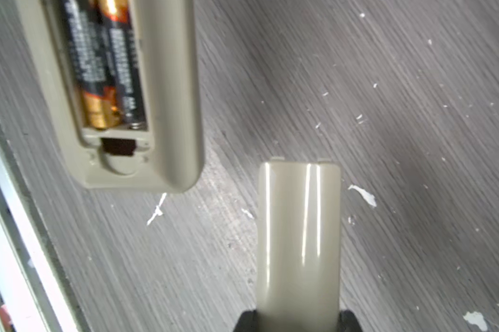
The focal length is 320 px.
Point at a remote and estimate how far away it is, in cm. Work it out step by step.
Position in the image: (166, 19)
Endpoints: (24, 31), (194, 22)
Apparent span = √((194 - 24)² + (31 - 22)²) = 170 px
Actual span ≈ 4.6 cm
Depth = focal length · actual span / apparent span = 320 · 4.6 / 170 = 8.7 cm
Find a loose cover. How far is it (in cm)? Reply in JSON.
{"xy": [298, 241], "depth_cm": 8.8}
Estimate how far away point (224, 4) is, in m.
0.183
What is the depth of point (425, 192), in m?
0.159
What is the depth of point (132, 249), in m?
0.188
